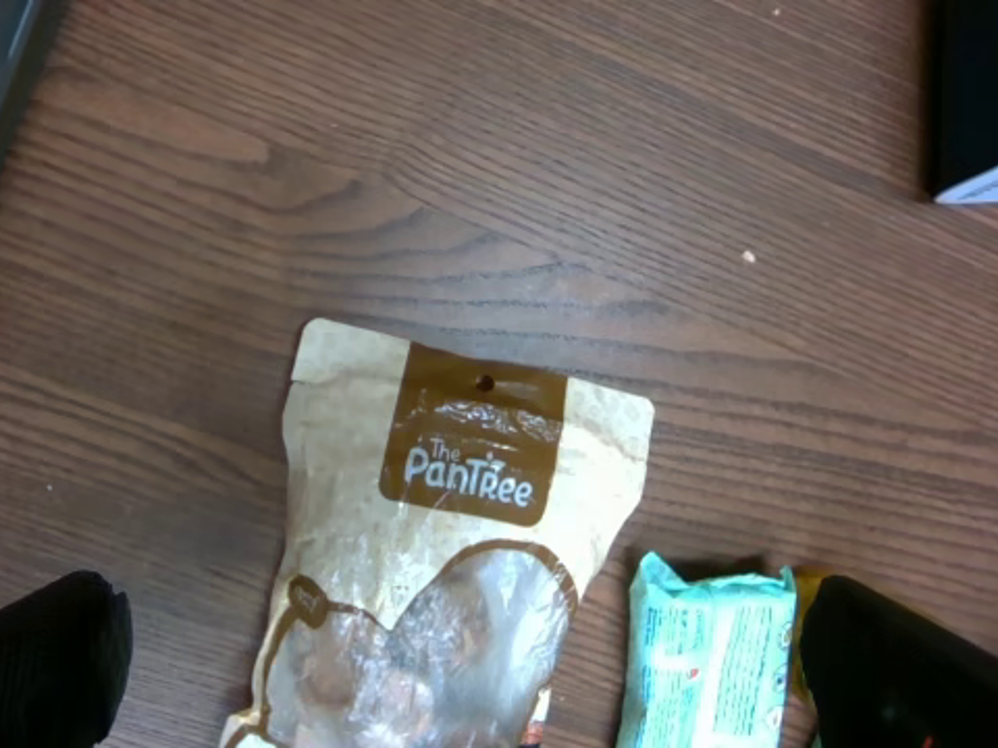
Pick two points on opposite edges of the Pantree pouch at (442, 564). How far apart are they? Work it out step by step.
Actual span: about 12.7 cm
Endpoints: (288, 536), (582, 591)
Apparent span = sqrt((582 - 288)^2 + (591 - 536)^2) = 299 px
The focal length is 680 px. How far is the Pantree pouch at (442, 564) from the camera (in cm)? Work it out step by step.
Depth = focal length * actual span / apparent span = 680 * 12.7 / 299 = 28.9 cm
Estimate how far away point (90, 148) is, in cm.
27.1
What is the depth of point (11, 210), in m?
0.269
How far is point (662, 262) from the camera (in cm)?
30.5
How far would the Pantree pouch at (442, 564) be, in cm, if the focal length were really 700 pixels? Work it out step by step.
Depth = focal length * actual span / apparent span = 700 * 12.7 / 299 = 29.7 cm
